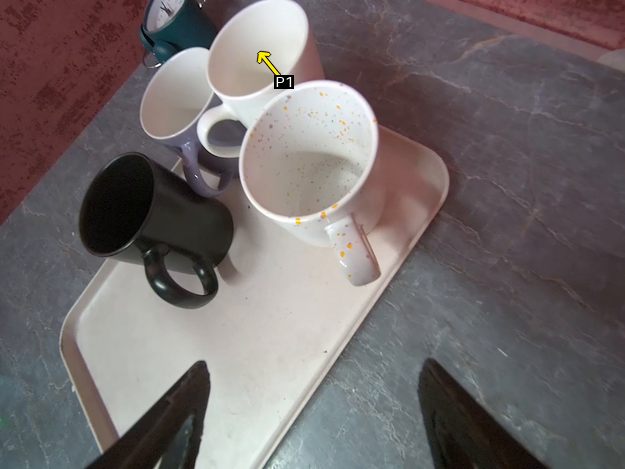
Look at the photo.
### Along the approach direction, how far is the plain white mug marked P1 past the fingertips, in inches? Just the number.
7.5

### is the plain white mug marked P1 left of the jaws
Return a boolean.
True

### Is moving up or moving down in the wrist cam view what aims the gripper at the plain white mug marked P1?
up

